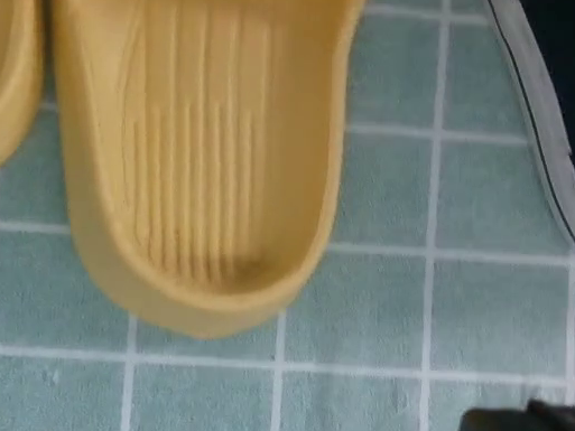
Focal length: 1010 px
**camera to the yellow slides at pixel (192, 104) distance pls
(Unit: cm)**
About 31.2 centimetres from the camera.

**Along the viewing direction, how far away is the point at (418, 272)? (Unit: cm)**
Approximately 33.6 centimetres.

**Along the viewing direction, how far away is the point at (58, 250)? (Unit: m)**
Somewhere near 0.314 metres.

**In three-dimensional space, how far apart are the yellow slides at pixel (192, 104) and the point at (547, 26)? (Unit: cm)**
It's about 10.6 centimetres.

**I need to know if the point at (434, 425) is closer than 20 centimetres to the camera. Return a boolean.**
false

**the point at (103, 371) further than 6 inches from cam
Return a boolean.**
true

